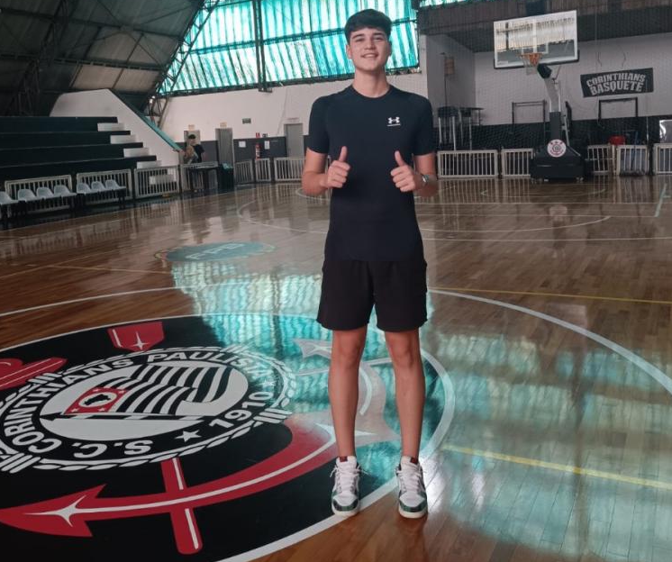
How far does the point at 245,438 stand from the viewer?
11.9ft

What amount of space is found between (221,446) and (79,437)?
783 mm

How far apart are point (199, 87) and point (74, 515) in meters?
27.2

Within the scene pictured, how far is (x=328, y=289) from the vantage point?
9.14ft

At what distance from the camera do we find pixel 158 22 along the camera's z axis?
25.8m

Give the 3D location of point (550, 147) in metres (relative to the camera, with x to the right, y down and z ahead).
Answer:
(5.47, -3.41, 18.45)

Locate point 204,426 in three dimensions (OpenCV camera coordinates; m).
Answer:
(-0.69, 0.77, 3.80)

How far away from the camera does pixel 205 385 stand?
4.38m

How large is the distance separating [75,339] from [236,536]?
11.0 feet

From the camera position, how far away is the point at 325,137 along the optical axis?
107 inches

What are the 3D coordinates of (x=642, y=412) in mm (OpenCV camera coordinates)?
(1585, 682, 3761)

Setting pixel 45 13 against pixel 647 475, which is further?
pixel 45 13

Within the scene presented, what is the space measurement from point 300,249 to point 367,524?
23.3ft

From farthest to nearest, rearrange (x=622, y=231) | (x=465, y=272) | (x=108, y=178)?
(x=108, y=178), (x=622, y=231), (x=465, y=272)

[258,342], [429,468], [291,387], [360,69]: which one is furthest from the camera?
[258,342]

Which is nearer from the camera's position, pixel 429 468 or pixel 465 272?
pixel 429 468

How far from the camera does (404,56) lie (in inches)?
951

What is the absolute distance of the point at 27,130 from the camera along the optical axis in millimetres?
21015

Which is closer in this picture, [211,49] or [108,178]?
[108,178]

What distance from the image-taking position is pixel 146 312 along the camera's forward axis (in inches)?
255

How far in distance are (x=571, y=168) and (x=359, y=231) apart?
16.8 m

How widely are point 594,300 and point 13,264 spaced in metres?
7.48

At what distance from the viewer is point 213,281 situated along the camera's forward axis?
307 inches
